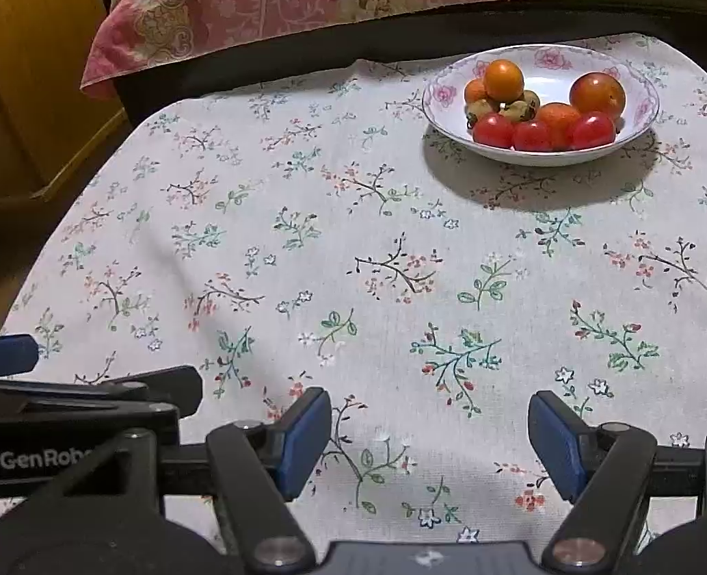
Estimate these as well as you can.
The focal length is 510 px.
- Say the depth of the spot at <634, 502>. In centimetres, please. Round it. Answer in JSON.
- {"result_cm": 6}
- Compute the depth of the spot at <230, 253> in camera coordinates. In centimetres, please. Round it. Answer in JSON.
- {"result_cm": 36}
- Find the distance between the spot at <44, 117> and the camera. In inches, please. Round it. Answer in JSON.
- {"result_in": 32}
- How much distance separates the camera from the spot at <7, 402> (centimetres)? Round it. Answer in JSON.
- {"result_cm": 11}
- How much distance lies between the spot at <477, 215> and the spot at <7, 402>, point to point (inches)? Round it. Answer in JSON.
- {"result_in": 11}
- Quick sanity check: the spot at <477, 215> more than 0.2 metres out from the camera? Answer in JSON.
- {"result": true}
